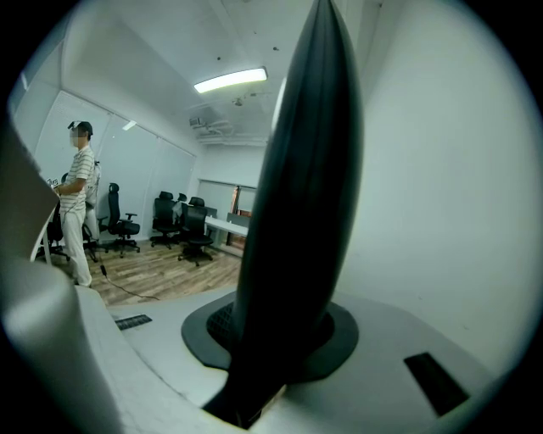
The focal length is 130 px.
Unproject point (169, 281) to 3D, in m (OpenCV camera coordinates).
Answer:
(-1.390, 0.889, 1.341)

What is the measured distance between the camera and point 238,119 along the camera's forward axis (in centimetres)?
272.1

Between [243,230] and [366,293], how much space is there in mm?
2155

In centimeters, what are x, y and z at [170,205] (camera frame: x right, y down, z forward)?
(-233.4, -25.2, 247.2)

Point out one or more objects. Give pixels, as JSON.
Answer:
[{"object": "person", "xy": [78, 203]}]

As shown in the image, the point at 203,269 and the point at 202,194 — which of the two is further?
the point at 202,194

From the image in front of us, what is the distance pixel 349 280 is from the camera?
3.190 ft

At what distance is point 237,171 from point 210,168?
87.6 cm

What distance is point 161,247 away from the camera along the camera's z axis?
6.878 ft

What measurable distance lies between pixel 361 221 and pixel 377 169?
0.499 meters

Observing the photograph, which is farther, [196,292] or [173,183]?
[173,183]

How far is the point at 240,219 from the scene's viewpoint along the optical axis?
9.364 ft

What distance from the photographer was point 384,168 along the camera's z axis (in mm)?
765

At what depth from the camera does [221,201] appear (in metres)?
3.187

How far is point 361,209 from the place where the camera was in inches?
42.58

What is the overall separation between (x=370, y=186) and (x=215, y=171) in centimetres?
341.4

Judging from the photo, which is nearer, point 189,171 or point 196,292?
point 196,292

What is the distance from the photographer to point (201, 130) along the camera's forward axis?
107.65 inches
